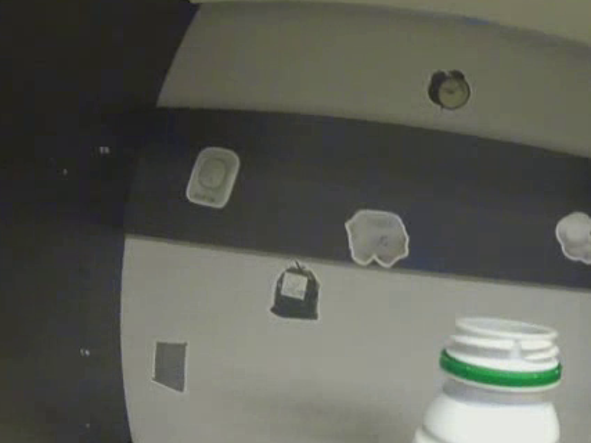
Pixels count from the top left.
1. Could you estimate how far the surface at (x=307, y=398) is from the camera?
0.295 metres.
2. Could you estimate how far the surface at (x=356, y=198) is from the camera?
0.302 metres.
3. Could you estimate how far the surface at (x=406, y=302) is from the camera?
0.286 metres.
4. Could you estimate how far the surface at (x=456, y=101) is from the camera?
0.297 metres.
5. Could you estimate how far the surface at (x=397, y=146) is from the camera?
0.301 metres.
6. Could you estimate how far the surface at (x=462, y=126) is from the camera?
0.293 metres.
